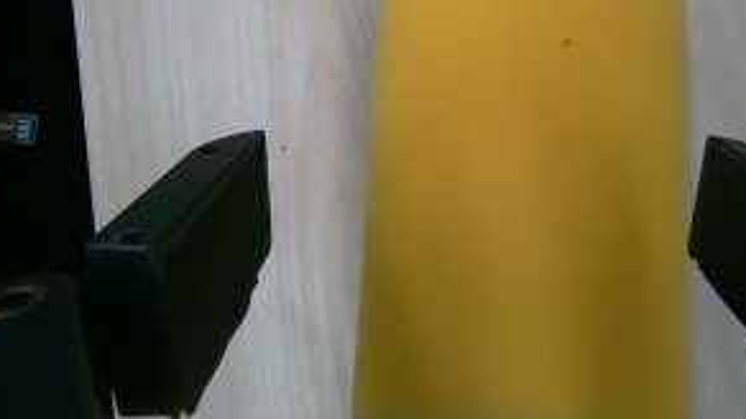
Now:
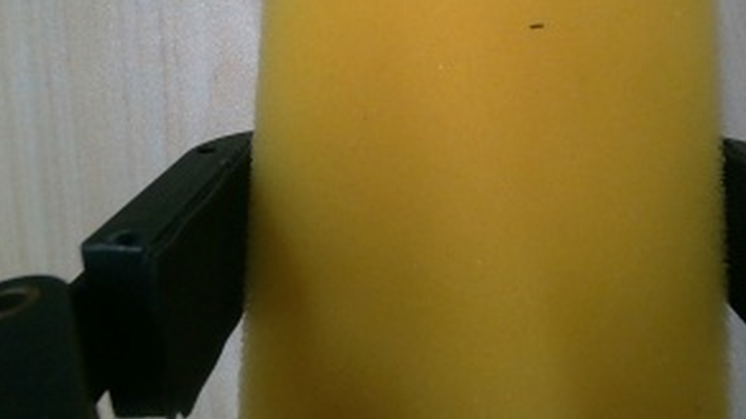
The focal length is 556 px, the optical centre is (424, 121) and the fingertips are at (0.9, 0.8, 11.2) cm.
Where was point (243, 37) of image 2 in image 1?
[333, 47]
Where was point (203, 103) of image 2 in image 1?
[300, 98]
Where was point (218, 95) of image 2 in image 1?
[312, 89]
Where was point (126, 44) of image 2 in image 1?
[240, 50]
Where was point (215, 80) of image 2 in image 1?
[310, 80]
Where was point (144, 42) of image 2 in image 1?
[255, 49]
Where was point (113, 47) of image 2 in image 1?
[230, 52]
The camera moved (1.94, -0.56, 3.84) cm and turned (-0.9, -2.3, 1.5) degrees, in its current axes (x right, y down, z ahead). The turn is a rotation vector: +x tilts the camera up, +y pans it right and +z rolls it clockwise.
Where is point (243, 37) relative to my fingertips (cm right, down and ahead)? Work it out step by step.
Same point in image 1: (333, 47)
Lens distortion: small
Corrected for the turn = (333, 47) rotated by (0.9, 2.3, -1.5) degrees = (354, 41)
Disparity in x = 354 − 243 = 111 px
Pixels from centre = 354 − 424 = -70 px
Depth = (focal length × move right − pixels from centre × move ahead) ÷ disparity = (556 × 1.94 − (-70) × 3.84) ÷ 111 = (1078.64 − (-268.8)) ÷ 111 = 1347.44 ÷ 111 = 12.1 cm
Right of the camera = (x − centre x) × depth ÷ focal length = (243 − 424) × 12.1 ÷ 556 = -3.9 cm
Down from the camera = (y − centre y) × depth ÷ focal length = (37 − 121) × 12.1 ÷ 556 = -1.8 cm
From the fingertips = (right, down, depth) − fingertips = (-3.9, -1.8, 12.1) − (0.9, 0.8, 11.2) = (-4.8, -2.6, 0.9) cm
Is that point where the fingertips would close? no
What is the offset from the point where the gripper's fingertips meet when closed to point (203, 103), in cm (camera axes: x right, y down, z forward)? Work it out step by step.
Same point in image 1: (300, 98)
Lens distortion: small
Corrected for the turn = (300, 98) rotated by (0.9, 2.3, -1.5) degrees = (322, 92)
Disparity in x = 322 − 203 = 119 px
Pixels from centre = 322 − 424 = -102 px
Depth = (focal length × move right − pixels from centre × move ahead) ÷ disparity = (556 × 1.94 − (-102) × 3.84) ÷ 119 = (1078.64 − (-391.68)) ÷ 119 = 1470.32 ÷ 119 = 12.4 cm
Right of the camera = (x − centre x) × depth ÷ focal length = (203 − 424) × 12.4 ÷ 556 = -4.9 cm
Down from the camera = (y − centre y) × depth ÷ focal length = (103 − 121) × 12.4 ÷ 556 = -0.4 cm
From the fingertips = (right, down, depth) − fingertips = (-4.9, -0.4, 12.4) − (0.9, 0.8, 11.2) = (-5.8, -1.2, 1.2) cm
Is that point where the fingertips would close? no
